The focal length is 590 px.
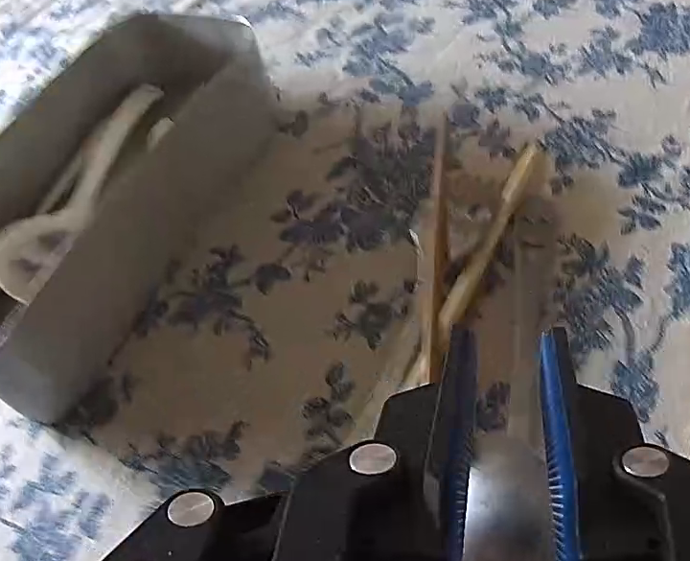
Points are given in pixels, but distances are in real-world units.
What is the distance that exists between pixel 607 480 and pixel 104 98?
340mm

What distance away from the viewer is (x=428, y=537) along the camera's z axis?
0.237ft

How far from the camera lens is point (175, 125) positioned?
0.236 metres

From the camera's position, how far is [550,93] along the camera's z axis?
0.896ft

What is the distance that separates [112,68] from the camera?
12.73 inches

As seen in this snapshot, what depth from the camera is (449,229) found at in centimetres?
23.9

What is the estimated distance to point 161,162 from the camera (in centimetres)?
23.7

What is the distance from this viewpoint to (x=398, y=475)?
80mm

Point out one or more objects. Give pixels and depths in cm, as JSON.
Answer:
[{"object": "metal tray", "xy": [167, 217], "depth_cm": 25.0}, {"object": "metal spoon", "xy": [507, 524], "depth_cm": 16.9}]

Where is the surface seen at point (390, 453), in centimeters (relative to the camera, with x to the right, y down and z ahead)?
(0.6, 2.5, 8.3)

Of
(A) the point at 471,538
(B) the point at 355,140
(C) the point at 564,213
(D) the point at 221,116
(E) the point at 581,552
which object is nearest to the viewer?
(E) the point at 581,552

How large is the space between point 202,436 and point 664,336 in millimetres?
173

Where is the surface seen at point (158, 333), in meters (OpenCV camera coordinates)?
(-0.081, 0.024, 0.245)

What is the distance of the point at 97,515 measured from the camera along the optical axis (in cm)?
20.3

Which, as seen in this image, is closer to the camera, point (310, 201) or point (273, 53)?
point (310, 201)

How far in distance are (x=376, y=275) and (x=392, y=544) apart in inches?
6.59

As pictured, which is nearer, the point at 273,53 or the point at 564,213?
the point at 564,213

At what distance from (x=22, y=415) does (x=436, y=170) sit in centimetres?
22.4
